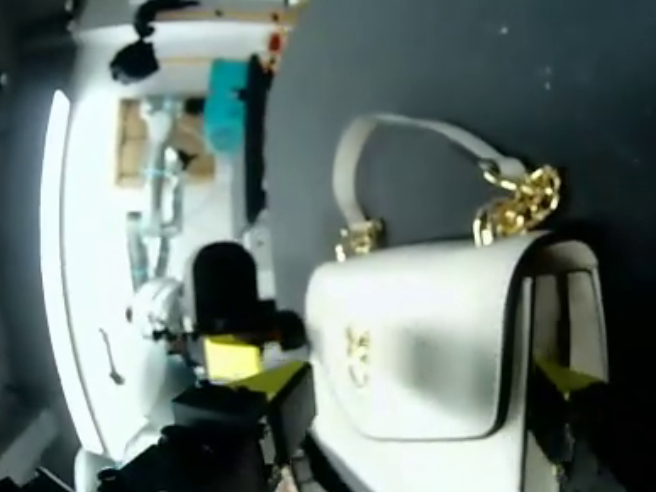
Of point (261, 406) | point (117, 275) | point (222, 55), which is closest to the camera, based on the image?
point (261, 406)

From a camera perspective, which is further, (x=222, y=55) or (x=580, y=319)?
(x=222, y=55)

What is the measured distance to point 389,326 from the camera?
0.134 meters

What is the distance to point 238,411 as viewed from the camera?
0.242 ft

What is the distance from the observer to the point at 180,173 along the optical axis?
2071 mm

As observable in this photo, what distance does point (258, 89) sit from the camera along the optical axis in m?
1.322

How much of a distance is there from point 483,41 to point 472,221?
8.8 cm

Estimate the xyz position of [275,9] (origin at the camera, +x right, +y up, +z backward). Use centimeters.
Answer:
(-63.6, 221.0, -290.0)

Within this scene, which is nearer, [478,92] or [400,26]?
[478,92]

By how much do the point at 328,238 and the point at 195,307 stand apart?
0.498 ft

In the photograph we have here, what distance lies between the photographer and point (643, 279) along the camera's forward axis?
0.078 m

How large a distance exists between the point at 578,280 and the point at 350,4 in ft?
1.067

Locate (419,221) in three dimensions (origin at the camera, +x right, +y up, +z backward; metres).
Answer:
(0.053, 0.014, -0.204)

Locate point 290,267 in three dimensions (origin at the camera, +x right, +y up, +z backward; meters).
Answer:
(-0.060, -0.033, -0.571)

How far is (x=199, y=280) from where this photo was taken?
315 mm

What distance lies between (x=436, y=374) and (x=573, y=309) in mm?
48

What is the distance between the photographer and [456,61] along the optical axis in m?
0.157

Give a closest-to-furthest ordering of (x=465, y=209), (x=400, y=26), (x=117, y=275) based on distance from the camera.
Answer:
1. (x=465, y=209)
2. (x=400, y=26)
3. (x=117, y=275)

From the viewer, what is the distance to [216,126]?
1.318 m

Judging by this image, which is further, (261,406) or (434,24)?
(434,24)

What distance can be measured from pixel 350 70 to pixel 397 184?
138 mm

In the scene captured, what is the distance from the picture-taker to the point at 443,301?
4.05 inches

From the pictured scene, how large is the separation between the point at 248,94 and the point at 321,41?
1028 millimetres
